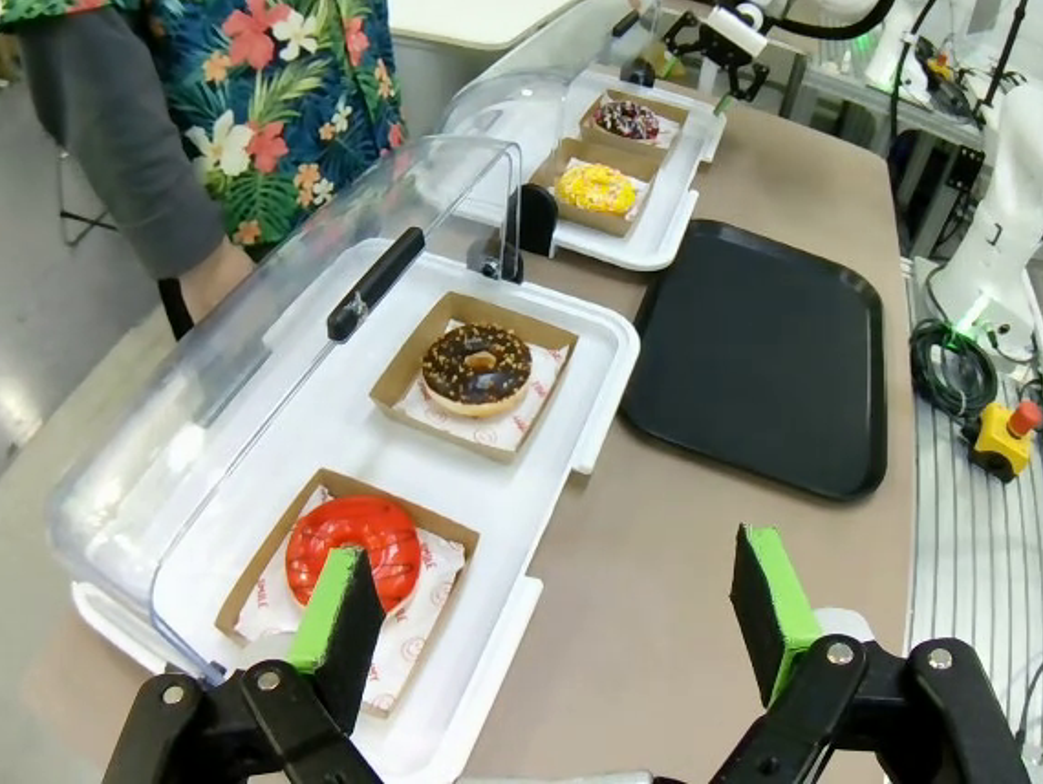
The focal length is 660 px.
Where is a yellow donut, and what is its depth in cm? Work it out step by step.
Location: (588, 187)
Edge pixels: (559, 180), (635, 195)
Size in pixels = √((635 - 559)² + (195 - 180)²) = 77 px
Real size ≈ 8.9 cm
Depth = focal length × real size / size in pixels = 660 × 8.9 / 77 = 76.3 cm
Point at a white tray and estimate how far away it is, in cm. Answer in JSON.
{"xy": [328, 425], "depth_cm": 52.9}
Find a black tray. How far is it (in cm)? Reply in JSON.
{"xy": [760, 370], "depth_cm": 61.8}
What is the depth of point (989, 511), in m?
0.68
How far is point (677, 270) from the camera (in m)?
0.71
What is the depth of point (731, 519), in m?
0.50
